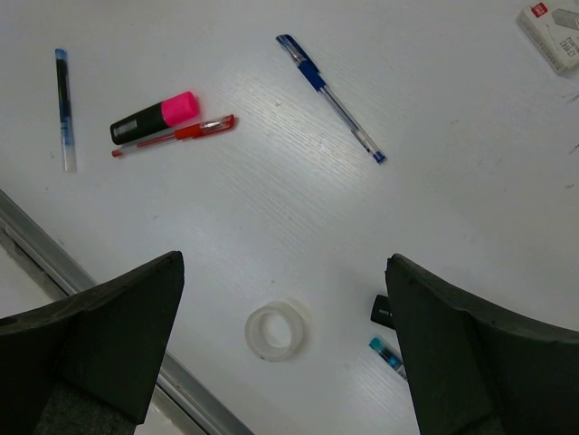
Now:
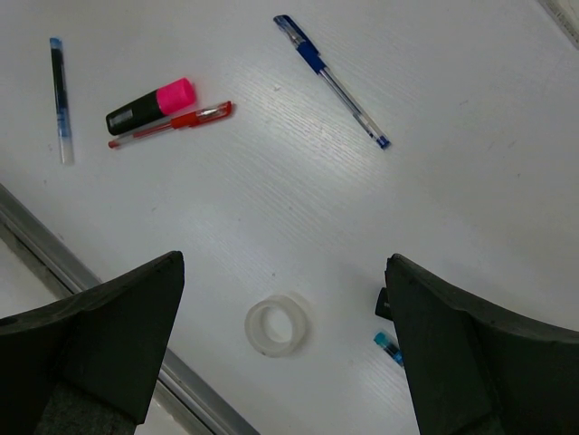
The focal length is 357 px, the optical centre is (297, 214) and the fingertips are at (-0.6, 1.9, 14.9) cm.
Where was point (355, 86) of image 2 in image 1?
[353, 104]
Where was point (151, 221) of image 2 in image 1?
[152, 229]
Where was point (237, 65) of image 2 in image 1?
[240, 80]
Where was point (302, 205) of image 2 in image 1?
[301, 215]
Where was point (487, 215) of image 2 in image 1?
[478, 226]
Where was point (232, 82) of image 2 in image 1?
[235, 97]
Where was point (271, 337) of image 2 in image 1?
[270, 342]
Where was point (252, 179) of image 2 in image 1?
[253, 190]
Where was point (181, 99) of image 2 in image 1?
[185, 111]
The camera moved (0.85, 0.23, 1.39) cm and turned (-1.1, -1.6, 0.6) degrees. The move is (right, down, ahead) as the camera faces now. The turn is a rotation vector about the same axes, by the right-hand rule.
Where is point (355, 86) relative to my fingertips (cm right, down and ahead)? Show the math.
Same point in image 1: (353, 104)
Lens distortion: small
Corrected for the turn = (353, 104) rotated by (1.1, 1.6, -0.6) degrees = (362, 95)
Disparity in y = 95 - 86 = 9 px, too small to triangulate
Depth by eye: about 29.4 cm
Right of the camera = (x - centre x) * depth / focal length = (355 - 297) * 29.4 / 357 = 4.8 cm
Down from the camera = (y - centre y) * depth / focal length = (86 - 214) * 29.4 / 357 = -10.5 cm
Offset = (right, down, depth) - fingertips = (4.8, -10.5, 29.4) - (-0.6, 1.9, 14.9) = (5.4, -12.4, 14.5) cm
Would closing now pinch that exact spot? no
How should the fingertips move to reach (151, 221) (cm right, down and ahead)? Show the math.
Same point in image 1: (152, 229)
Lens distortion: small
Corrected for the turn = (152, 229) rotated by (1.1, 1.6, -0.6) degrees = (164, 223)
Disparity in x = 164 - 151 = 13 px
Pixels from centre = 164 - 297 = -133 px
Depth = (focal length * move right - pixels from centre * move ahead) / disparity = (357 * 0.85 - (-133) * 1.39) / 13 = (303.45 - (-184.87)) / 13 = 488.32 / 13 = 37.6 cm
Right of the camera: about -15.5 cm
Down from the camera: about 0.7 cm
Offset = (right, down, depth) - fingertips = (-15.5, 0.7, 37.6) - (-0.6, 1.9, 14.9) = (-14.9, -1.2, 22.7) cm
Would closing now pinch that exact spot? no
